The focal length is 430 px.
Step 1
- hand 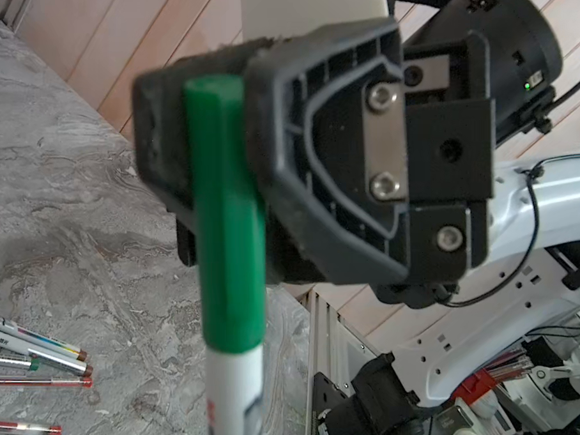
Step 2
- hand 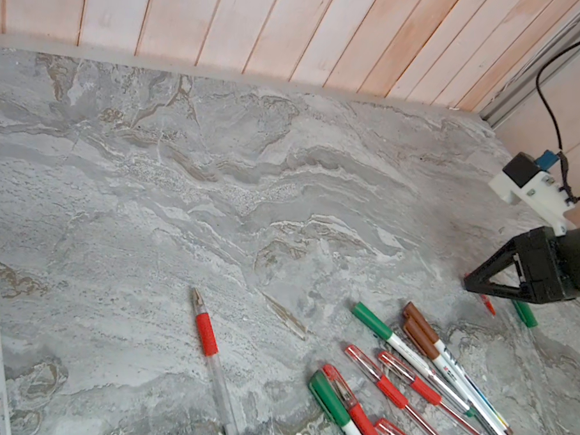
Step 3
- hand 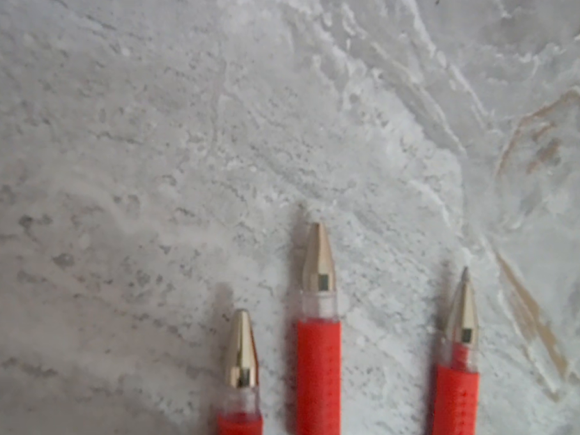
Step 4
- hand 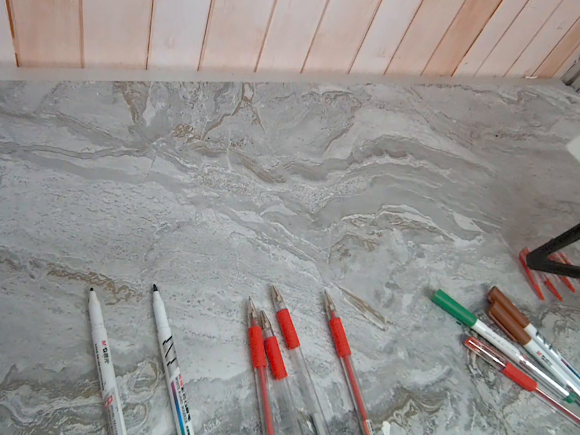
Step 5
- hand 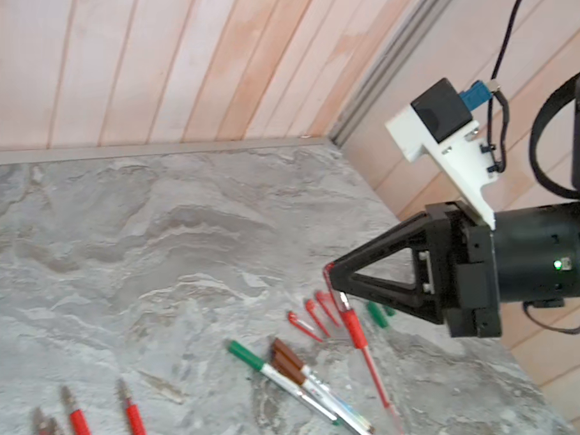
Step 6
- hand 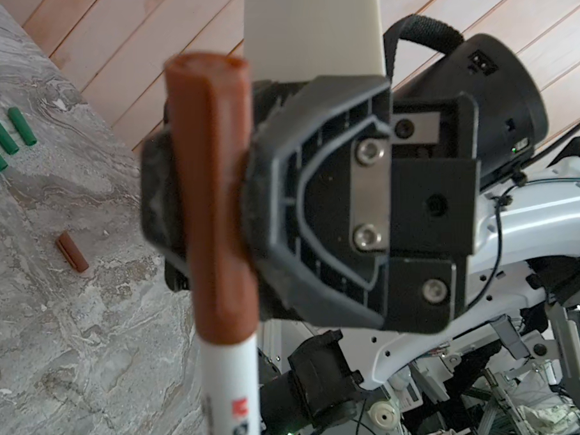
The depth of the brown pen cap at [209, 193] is 0.060 metres.
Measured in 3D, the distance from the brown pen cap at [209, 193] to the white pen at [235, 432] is 0.042 metres.
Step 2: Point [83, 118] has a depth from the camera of 0.373 metres.
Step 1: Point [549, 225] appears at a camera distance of 0.340 metres.
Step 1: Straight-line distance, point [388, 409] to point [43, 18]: 0.791 metres.
